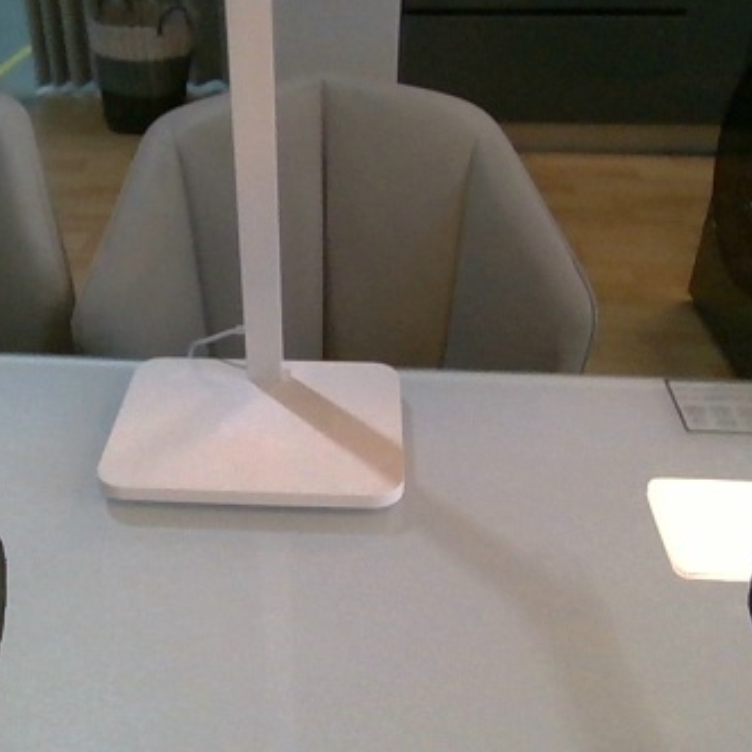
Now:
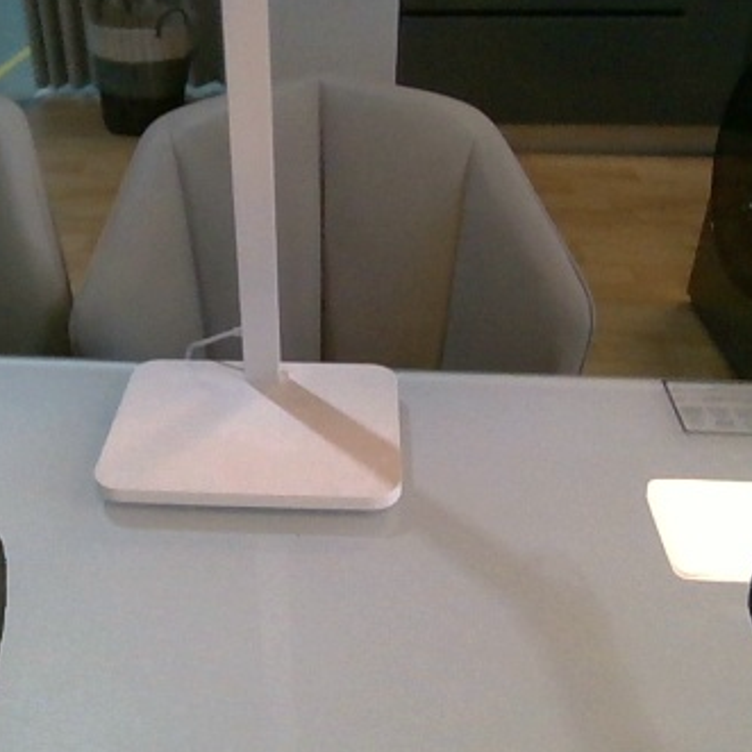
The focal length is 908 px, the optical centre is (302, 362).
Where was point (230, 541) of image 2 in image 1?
[233, 539]
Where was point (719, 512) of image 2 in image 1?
[720, 511]
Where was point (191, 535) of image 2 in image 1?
[194, 532]
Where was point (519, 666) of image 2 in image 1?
[521, 664]
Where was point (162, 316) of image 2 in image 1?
[164, 315]
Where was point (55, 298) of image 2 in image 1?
[57, 296]
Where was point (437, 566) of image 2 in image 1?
[439, 565]
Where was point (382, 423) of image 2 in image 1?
[385, 422]
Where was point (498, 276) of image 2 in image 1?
[500, 274]
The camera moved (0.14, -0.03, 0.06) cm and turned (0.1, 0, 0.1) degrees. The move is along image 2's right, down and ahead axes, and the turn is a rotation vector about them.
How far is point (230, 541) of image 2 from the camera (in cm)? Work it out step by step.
Match in image 1: (233, 539)
Lens distortion: small
With the camera's turn undone = (233, 539) rotated by (-0.1, 0, -0.1) degrees = (233, 541)
Shift in x = 233 - 230 = 3 px, too small to triangulate
Depth by eye ≈ 61.7 cm
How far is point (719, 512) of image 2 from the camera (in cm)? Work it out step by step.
Match in image 1: (720, 511)
Lens distortion: small
With the camera's turn undone = (720, 511) rotated by (-0.1, 0, -0.1) degrees = (720, 512)
Shift in x = 720 - 719 = 1 px, too small to triangulate
Depth by eye ≈ 63.7 cm
